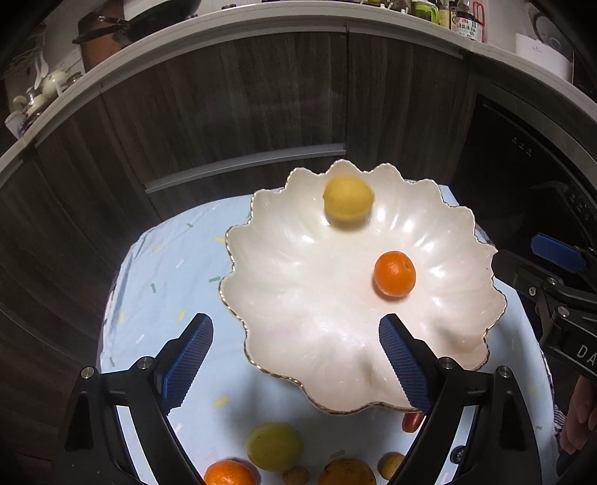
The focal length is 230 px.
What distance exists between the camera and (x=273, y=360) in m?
0.156

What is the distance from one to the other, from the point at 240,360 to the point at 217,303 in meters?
0.072

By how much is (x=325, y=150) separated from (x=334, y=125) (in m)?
0.075

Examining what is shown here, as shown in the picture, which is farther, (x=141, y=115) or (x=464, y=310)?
(x=141, y=115)

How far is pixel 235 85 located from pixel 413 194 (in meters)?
0.431

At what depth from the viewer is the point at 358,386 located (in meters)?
0.160

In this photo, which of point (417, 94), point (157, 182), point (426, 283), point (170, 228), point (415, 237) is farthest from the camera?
point (157, 182)

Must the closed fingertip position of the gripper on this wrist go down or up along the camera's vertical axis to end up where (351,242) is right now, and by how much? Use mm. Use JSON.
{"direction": "up", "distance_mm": 49}

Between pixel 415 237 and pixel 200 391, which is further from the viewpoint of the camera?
pixel 415 237

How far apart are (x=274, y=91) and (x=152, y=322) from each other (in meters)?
0.505

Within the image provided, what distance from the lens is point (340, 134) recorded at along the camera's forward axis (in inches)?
20.99

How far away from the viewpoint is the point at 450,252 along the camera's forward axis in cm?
23.1

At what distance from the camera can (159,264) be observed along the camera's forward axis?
0.282 m

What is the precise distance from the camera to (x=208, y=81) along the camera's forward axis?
0.369 metres

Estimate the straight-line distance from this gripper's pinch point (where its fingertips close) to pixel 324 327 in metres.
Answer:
0.099

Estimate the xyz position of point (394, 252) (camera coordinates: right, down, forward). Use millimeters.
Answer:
(102, -2, 218)

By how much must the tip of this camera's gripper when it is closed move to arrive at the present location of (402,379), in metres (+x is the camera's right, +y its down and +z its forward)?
(0.046, 0.019, -0.052)

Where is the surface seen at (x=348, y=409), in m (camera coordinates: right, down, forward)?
(0.034, 0.101, 0.120)

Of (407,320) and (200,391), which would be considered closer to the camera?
(200,391)

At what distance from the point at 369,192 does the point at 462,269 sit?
0.146 meters

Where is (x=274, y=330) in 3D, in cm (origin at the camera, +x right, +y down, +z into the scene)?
(-1.9, 6.8, 19.6)

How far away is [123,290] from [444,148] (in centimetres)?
89.4

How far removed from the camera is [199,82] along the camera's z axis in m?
0.366

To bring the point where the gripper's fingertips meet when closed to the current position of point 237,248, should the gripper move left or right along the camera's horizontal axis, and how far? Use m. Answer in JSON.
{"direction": "left", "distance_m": 0.056}

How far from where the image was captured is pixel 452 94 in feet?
1.382

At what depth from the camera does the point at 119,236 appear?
657 millimetres

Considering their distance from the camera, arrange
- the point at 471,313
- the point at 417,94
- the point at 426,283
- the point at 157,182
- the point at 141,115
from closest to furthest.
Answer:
the point at 471,313 → the point at 426,283 → the point at 141,115 → the point at 417,94 → the point at 157,182
